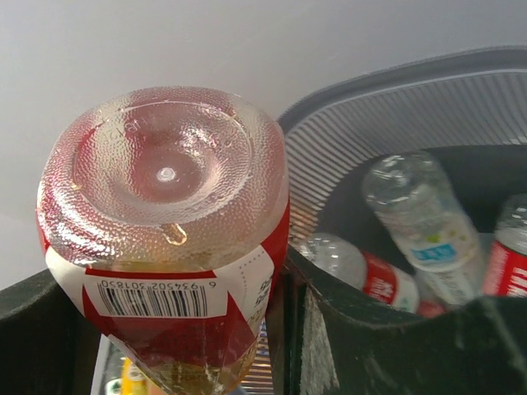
Can you confirm the bin at <477, 106> lies to the right of the end effector?
[1] Yes
[2] No
=> [1]
Distance from the jaw tips to the bin at <477, 106> along the approach axis?
[1] 115 mm
[2] 240 mm
=> [1]
